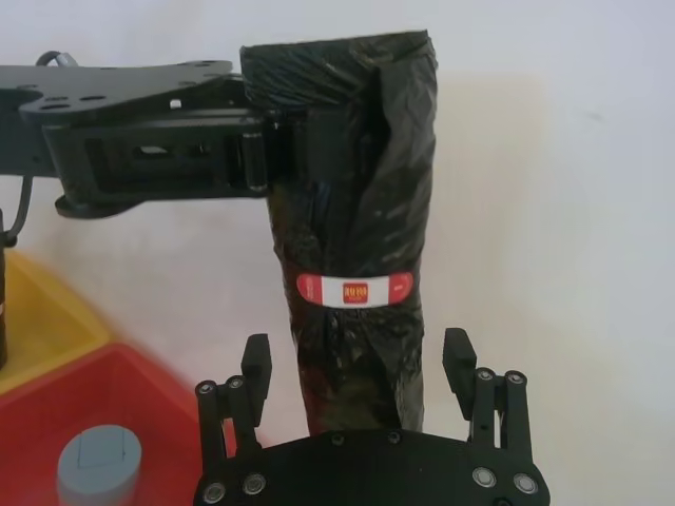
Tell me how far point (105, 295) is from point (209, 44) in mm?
251

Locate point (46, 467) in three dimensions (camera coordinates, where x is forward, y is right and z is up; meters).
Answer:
(0.321, -0.228, -0.168)

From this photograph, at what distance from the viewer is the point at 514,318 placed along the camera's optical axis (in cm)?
22.1

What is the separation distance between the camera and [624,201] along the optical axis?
7.17 inches

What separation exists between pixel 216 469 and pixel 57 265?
39.7 centimetres

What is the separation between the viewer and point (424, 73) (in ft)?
0.31

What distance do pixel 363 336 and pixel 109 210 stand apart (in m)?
0.08

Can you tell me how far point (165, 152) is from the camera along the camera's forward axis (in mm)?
90

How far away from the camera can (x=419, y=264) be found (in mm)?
135

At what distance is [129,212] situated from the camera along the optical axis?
1.123 feet

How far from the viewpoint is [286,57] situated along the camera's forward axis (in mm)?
92

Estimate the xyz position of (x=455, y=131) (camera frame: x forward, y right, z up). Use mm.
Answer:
(210, 59, 62)

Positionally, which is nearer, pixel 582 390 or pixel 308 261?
pixel 308 261

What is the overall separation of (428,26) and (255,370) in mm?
178

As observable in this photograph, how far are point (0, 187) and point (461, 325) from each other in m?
0.51

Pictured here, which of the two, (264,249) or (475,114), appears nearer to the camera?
(475,114)

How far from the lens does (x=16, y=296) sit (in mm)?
399

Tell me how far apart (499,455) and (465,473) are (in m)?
0.01

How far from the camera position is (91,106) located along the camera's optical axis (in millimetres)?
86

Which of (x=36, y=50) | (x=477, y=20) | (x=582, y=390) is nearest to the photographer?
(x=477, y=20)

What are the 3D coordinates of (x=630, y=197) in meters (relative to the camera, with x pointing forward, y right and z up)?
(0.181, 0.128, 0.025)

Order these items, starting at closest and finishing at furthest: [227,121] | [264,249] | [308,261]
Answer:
1. [227,121]
2. [308,261]
3. [264,249]

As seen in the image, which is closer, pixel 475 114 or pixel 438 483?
pixel 438 483
